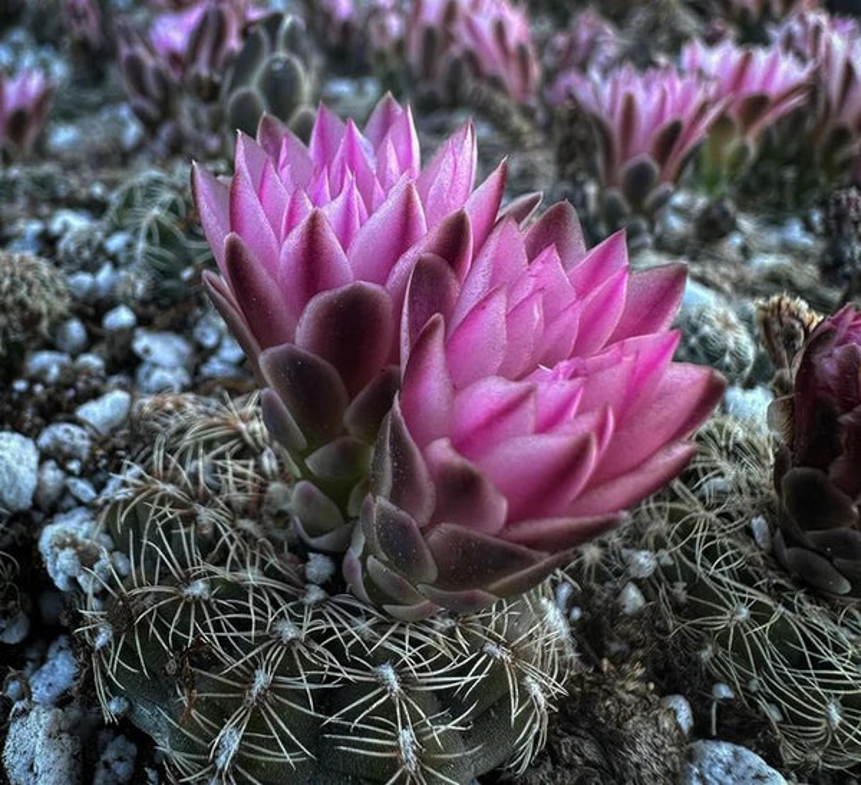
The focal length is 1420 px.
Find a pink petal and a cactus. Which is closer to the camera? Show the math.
Pink petal: pixel (662, 416), depth: about 11.8 cm
Cactus: pixel (157, 237), depth: about 20.3 cm
Comparison: 11.8 < 20.3
Closer to the camera: pink petal
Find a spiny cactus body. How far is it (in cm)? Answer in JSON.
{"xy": [716, 340], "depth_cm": 19.0}
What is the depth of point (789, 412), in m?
0.148
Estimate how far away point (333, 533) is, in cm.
14.1
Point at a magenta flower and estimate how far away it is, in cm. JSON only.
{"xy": [332, 279], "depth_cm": 12.6}
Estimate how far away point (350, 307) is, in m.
0.124
